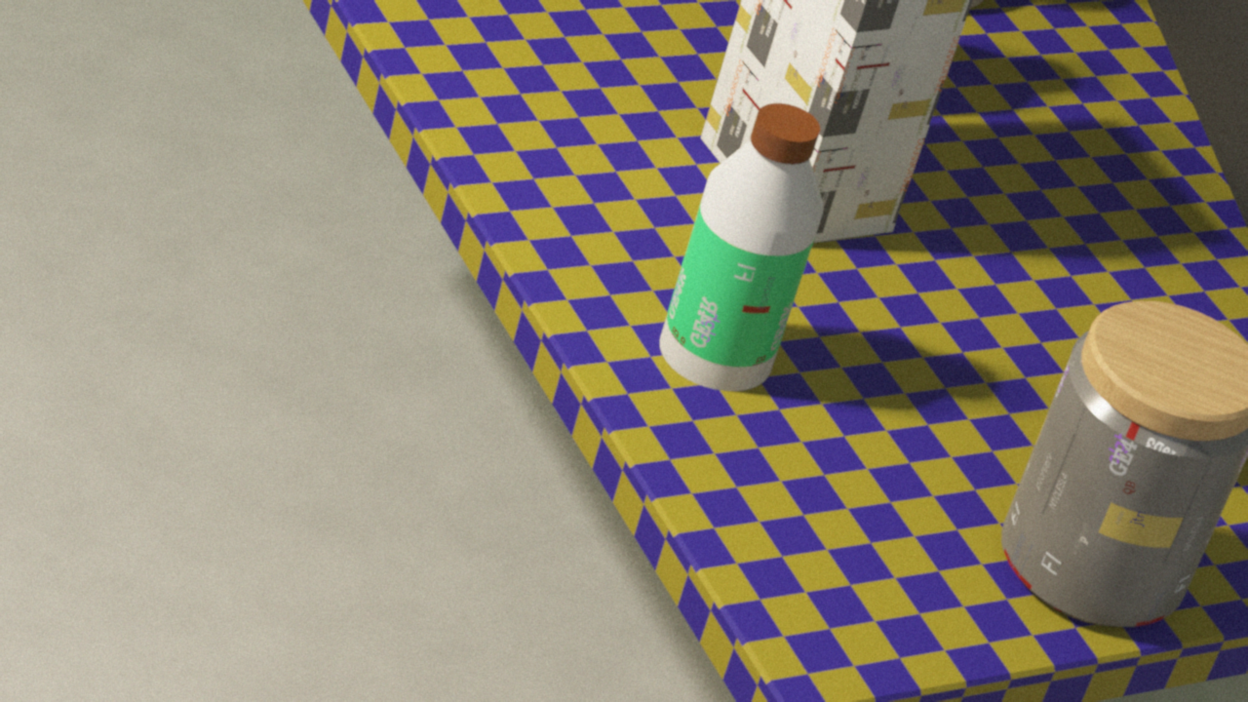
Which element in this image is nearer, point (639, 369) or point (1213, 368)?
point (1213, 368)

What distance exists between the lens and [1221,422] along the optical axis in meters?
1.440

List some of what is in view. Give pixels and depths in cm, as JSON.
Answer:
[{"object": "jar", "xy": [1132, 465], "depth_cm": 145.1}]

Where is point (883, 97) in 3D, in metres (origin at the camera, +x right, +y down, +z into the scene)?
(0.129, -0.125, 1.650)

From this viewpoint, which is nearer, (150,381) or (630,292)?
(630,292)

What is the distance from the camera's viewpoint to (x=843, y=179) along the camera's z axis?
1676mm

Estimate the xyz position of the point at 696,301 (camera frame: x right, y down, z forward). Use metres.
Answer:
(0.034, -0.023, 1.563)

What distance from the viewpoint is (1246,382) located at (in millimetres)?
1463

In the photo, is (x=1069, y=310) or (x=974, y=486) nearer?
(x=974, y=486)

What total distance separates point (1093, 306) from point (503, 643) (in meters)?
0.711

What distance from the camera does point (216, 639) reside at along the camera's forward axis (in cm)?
224.1

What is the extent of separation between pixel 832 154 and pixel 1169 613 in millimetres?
297

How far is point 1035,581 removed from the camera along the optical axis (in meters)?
1.509

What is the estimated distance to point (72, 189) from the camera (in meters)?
2.589

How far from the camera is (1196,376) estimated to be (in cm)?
145.7

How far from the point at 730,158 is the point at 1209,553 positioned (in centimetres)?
29.5

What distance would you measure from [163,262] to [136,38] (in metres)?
0.301

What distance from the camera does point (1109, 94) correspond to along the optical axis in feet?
6.160
